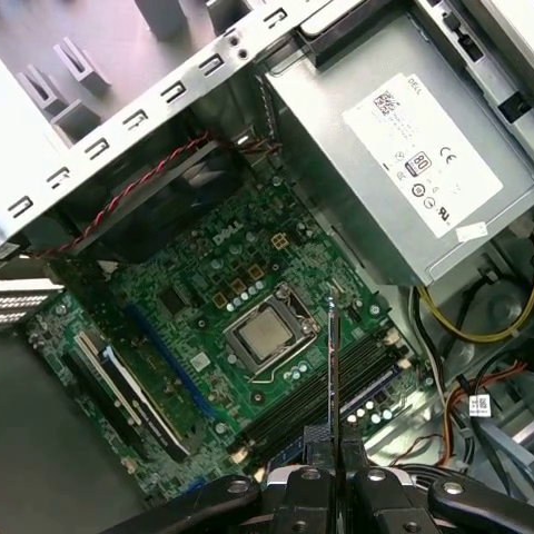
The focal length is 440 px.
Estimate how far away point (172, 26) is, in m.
0.367
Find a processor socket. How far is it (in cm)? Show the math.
Pixel: (278, 328)
Endpoints: (240, 359), (304, 306)
Apparent size = √((304 − 240)² + (359 − 306)²) = 83 px
Actual size ≈ 6.6 cm
Distance = focal length × actual size ÷ apparent size = 440 × 6.6 ÷ 83 = 35.0 cm
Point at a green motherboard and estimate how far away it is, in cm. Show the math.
Pixel: (214, 323)
Endpoints: (79, 402), (355, 274)
Apparent size = √((355 − 79)² + (402 − 274)²) = 304 px
Actual size ≈ 24.6 cm
Distance = focal length × actual size ÷ apparent size = 440 × 24.6 ÷ 304 = 35.6 cm
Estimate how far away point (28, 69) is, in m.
0.361
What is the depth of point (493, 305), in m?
0.368
